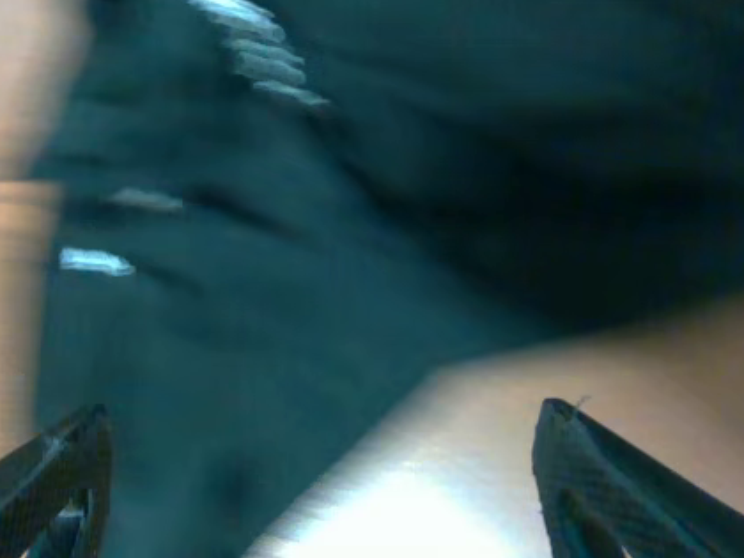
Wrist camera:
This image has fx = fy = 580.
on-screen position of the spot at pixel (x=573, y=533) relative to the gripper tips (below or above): below
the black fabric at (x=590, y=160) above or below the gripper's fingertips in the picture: above
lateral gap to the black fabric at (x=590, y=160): right 10.7 cm
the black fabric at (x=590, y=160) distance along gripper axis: 14.8 cm
